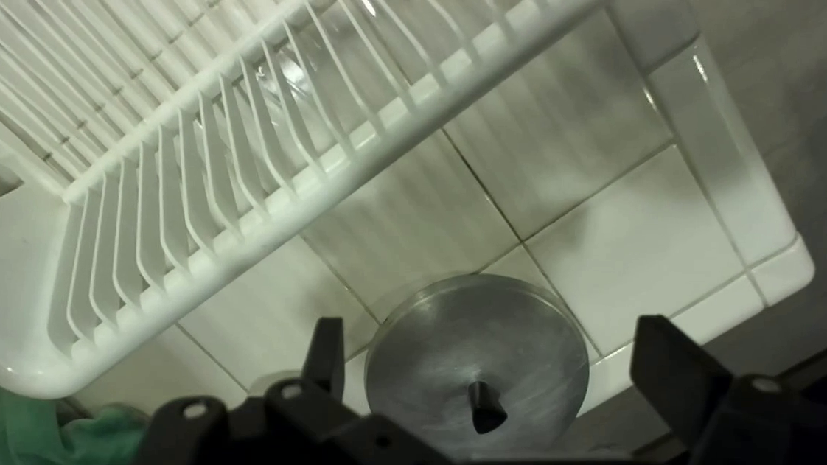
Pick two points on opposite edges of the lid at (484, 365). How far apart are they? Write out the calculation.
True span: about 14.9 cm
Edges: (391, 312), (575, 417)
Span in the image = sqrt((575 - 391)^2 + (417 - 312)^2) = 212 px
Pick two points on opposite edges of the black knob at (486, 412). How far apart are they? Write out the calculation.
True span: about 3.2 cm
Edges: (474, 382), (494, 429)
Span in the image = sqrt((494 - 474)^2 + (429 - 382)^2) = 51 px
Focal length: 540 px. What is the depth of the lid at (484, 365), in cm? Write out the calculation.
Depth = focal length * true span / span in the image = 540 * 14.9 / 212 = 38.0 cm
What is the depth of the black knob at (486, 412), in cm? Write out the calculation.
Depth = focal length * true span / span in the image = 540 * 3.2 / 51 = 33.9 cm
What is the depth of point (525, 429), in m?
0.377
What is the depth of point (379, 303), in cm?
36.9
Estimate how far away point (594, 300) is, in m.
0.369
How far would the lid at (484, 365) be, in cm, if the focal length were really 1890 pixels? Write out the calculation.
Depth = focal length * true span / span in the image = 1890 * 14.9 / 212 = 132.8 cm
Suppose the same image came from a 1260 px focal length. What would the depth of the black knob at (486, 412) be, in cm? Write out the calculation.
Depth = focal length * true span / span in the image = 1260 * 3.2 / 51 = 79.1 cm
